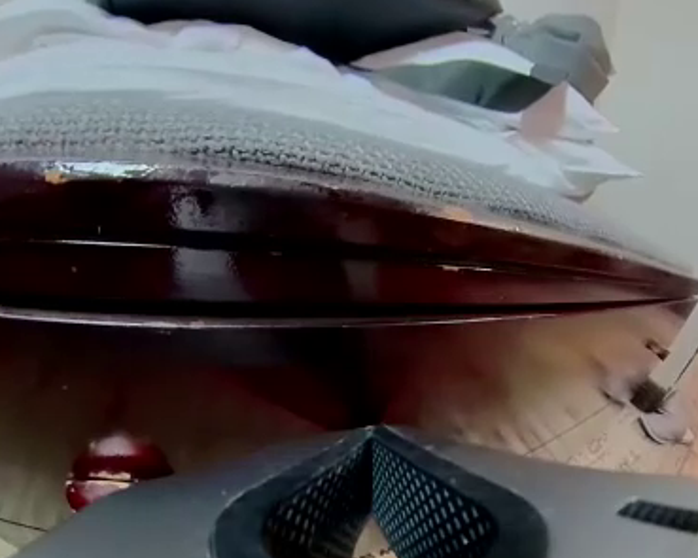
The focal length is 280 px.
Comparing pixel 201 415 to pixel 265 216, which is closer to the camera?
pixel 265 216

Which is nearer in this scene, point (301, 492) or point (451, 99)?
point (301, 492)

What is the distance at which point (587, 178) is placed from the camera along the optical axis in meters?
0.233

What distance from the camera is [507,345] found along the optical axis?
0.375 ft

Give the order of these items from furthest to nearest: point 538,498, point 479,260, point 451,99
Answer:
point 451,99 → point 479,260 → point 538,498

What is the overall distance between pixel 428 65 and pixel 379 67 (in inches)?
2.66

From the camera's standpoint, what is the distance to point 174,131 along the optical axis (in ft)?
0.219

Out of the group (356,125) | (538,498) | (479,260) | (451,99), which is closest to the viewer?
(538,498)

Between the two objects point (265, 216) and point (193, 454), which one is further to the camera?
point (193, 454)

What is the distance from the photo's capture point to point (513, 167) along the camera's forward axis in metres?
0.207

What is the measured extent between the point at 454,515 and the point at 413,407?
50mm

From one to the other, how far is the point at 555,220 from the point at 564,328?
57 millimetres

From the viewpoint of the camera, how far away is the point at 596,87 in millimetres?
362

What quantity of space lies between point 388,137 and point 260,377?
0.470 feet

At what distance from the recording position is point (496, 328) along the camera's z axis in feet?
0.363

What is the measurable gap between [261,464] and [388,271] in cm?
7.2

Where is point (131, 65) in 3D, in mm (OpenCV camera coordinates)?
(-122, -118, 115)

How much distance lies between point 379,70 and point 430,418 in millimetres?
296

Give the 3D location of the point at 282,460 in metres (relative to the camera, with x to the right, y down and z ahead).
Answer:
(-0.022, 0.058, 0.083)

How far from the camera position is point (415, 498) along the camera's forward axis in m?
0.075

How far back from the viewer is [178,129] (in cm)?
6.8

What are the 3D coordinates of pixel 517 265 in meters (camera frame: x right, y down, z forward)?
(0.060, -0.005, 0.093)

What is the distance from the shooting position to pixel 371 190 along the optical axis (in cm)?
6.9
